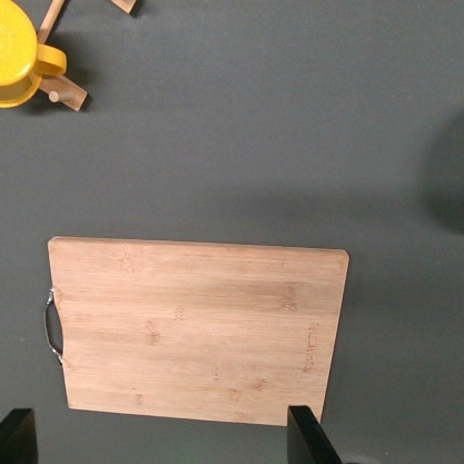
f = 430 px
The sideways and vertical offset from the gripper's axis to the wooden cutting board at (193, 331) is 1.3 cm right and 3.7 cm down.
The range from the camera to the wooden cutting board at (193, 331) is 50.6 cm.
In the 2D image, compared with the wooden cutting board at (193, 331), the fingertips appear lower.
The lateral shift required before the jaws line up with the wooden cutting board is 1.3 cm right.
